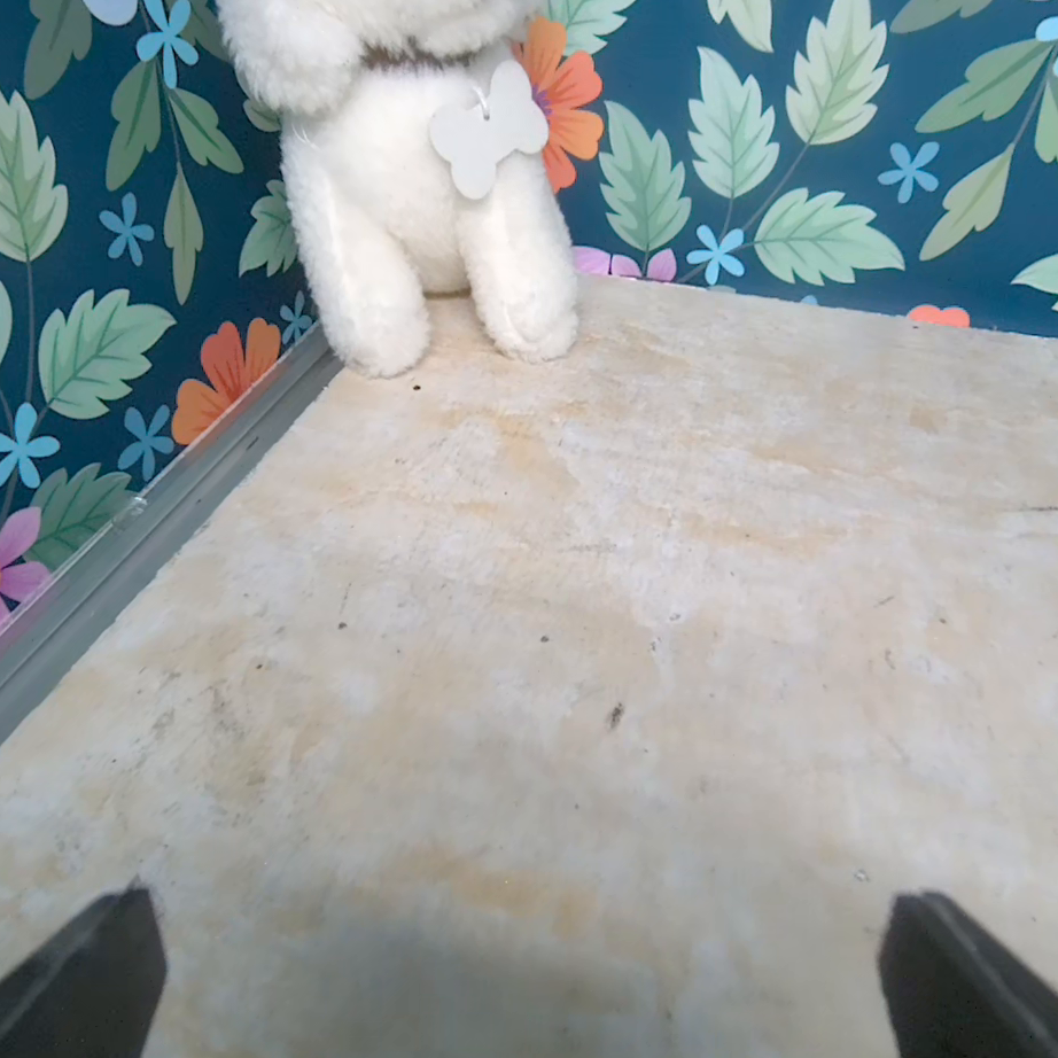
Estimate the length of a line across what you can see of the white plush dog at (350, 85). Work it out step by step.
Actual size ≈ 11.5 cm
Edge pixels: (253, 95), (521, 70)
Size in pixels = √((521 - 253)² + (95 - 70)²) = 269 px
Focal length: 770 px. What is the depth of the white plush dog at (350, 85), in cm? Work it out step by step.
Distance from the camera = focal length × actual size / size in pixels = 770 × 11.5 / 269 = 32.9 cm
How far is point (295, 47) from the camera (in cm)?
30.3
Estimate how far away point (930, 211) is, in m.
0.407
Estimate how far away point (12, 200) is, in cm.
29.2
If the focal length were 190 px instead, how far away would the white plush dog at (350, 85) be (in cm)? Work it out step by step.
Distance from the camera = focal length × actual size / size in pixels = 190 × 11.5 / 269 = 8.1 cm
